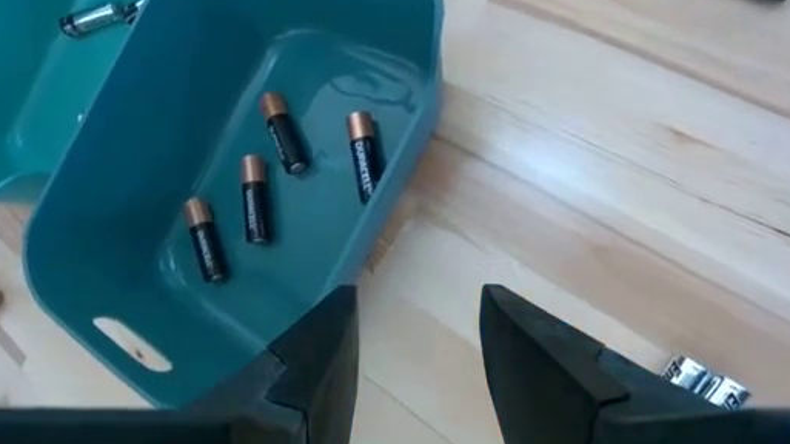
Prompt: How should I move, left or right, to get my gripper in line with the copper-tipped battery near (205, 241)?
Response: left

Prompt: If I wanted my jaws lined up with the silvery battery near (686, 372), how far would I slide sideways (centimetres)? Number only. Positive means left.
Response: -12

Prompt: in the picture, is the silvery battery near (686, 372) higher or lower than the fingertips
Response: Lower

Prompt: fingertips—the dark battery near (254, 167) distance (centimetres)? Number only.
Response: 19

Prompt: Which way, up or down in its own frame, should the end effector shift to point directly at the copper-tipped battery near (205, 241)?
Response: down

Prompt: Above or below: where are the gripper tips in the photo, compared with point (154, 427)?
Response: Above

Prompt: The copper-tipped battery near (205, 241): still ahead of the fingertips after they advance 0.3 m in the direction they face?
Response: No

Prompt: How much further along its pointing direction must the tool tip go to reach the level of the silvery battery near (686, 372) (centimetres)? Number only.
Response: 7

